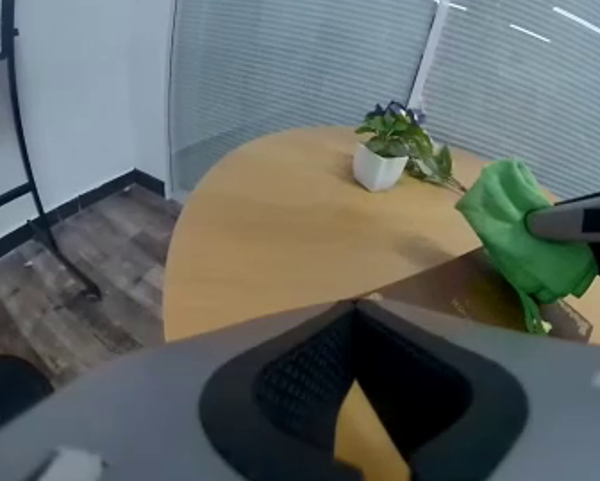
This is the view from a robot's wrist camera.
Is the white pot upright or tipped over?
Upright
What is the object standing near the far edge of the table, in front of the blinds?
A potted plant
Depth estimate for pixel column 168, row 208, please.
1436 millimeters
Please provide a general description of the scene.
The photo shows an indoor room with a wooden table in front of glass panels with horizontal blinds. Several items rest on or above the table, including a leafy plant in a white pot, a flat brown object and a green cloth held by a gripper. Dark wood-look flooring and a black metal stand are visible on the left.
What is the distance between the camera and pixel column 515, row 190?
193 millimeters
